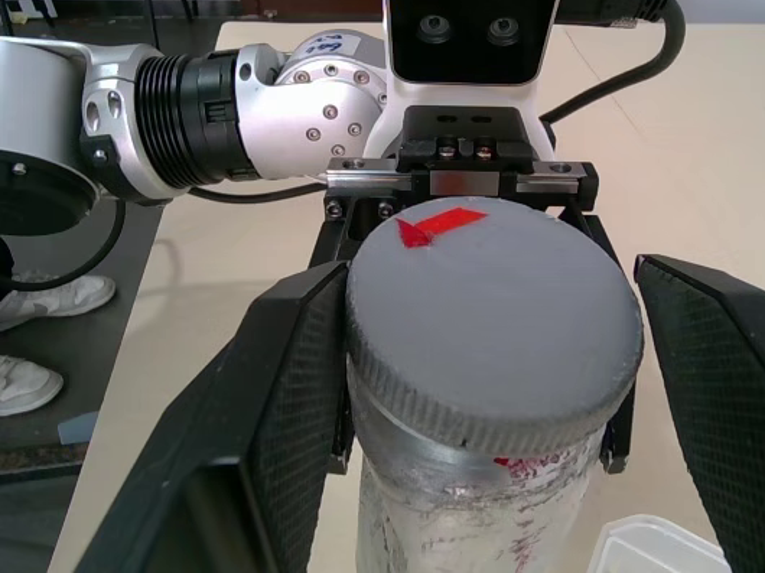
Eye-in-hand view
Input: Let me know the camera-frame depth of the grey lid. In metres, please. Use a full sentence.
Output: In this image, the depth of the grey lid is roughly 0.09 m.
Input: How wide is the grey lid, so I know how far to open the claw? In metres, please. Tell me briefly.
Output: The estimated width of the grey lid is 0.04 m.
